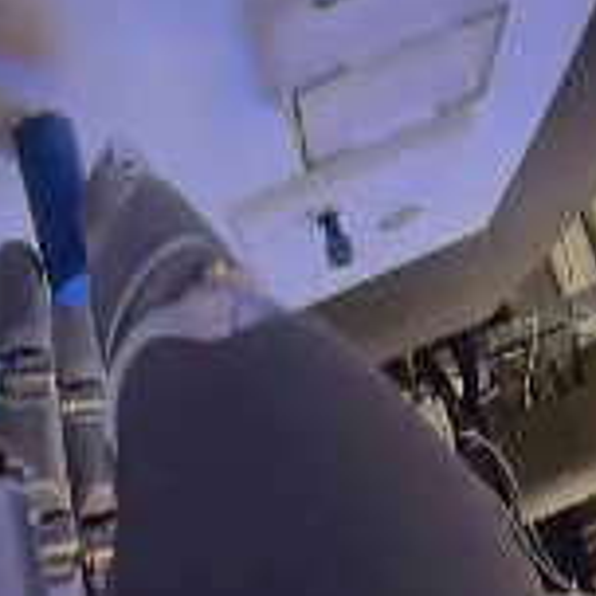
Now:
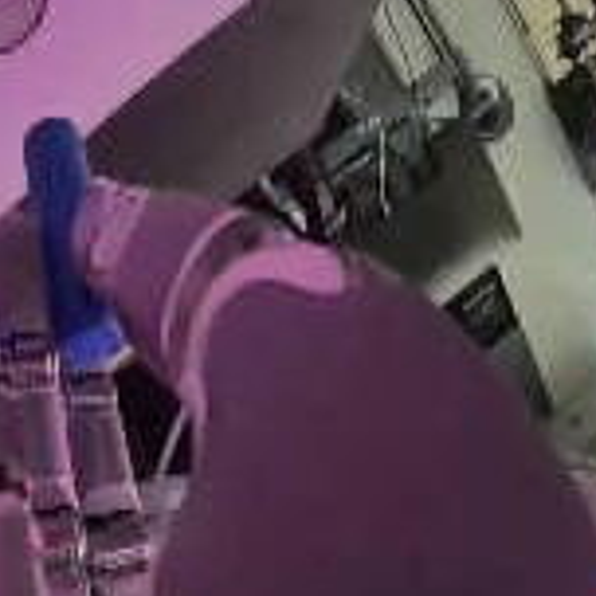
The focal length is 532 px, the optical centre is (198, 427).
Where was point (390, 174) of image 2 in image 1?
[537, 372]
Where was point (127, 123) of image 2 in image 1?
[393, 274]
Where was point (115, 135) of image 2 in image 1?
[384, 279]
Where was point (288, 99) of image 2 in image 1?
[480, 288]
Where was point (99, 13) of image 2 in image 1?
[422, 218]
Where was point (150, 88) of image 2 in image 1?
[416, 259]
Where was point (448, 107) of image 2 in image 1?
out of view
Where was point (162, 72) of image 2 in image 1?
[426, 252]
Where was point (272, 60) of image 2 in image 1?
[482, 260]
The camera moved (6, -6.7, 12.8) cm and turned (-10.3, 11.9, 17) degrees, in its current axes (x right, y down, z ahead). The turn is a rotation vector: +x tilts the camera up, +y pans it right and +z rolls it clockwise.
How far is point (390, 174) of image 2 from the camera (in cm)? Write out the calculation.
In image 1: (537, 372)
Lens distortion: too large to triangulate
Depth by eye ≈ 132.0 cm
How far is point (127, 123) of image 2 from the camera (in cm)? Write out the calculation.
In image 1: (393, 274)
Lens distortion: too large to triangulate
Depth by eye ≈ 24.2 cm
